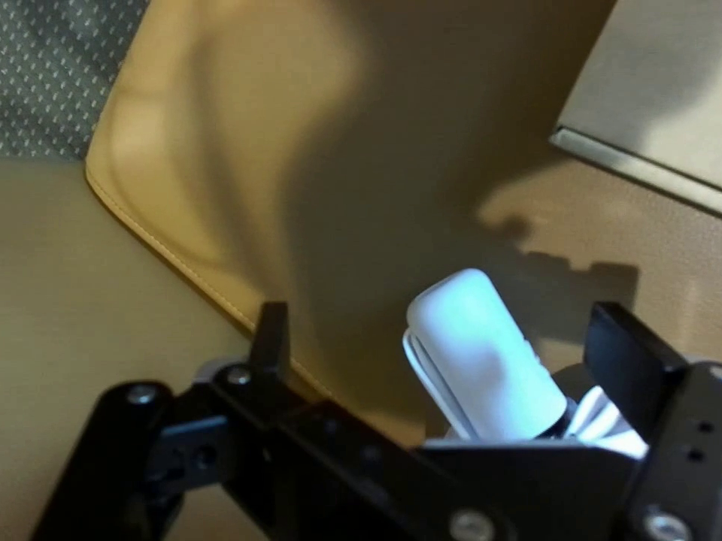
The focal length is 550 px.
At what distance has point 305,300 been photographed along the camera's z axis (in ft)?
0.92

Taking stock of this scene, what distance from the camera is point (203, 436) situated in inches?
4.36

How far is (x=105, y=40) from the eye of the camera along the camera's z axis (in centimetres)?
111.7

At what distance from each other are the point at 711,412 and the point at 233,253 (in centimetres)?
23.7

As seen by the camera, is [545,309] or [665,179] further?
[545,309]

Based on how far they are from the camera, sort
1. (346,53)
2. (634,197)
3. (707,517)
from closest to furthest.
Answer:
(707,517) → (634,197) → (346,53)

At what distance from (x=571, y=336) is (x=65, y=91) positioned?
4.131ft

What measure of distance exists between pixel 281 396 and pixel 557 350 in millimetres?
151

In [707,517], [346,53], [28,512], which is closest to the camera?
[707,517]

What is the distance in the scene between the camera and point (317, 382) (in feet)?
0.95

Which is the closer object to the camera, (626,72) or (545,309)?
(626,72)

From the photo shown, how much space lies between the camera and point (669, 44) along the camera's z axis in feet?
0.55

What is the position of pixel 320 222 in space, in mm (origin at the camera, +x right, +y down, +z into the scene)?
(-20, -23, 267)

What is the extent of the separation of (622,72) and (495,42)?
62 millimetres

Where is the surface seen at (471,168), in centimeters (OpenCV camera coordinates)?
(4.5, -4.2, 22.9)

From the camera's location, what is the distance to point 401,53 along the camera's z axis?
0.773 feet

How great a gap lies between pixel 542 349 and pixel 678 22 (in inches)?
4.86

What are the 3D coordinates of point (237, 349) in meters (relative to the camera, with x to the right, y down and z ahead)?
(-0.067, 0.042, 0.295)

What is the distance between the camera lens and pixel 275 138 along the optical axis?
27.0cm

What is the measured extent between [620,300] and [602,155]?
0.06m

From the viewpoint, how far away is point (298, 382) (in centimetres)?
29.2

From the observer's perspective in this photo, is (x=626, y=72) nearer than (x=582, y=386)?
Yes

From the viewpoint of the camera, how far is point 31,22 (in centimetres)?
120.9
